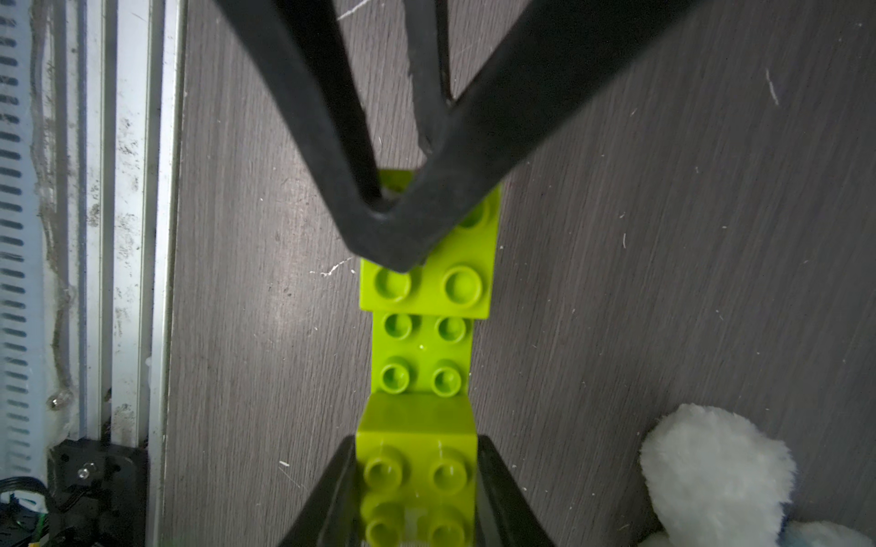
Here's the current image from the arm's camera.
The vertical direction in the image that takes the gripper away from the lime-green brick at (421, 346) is down.
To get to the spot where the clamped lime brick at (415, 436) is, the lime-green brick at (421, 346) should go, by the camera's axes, 0.1 cm left, 1.8 cm down and 1.5 cm back.
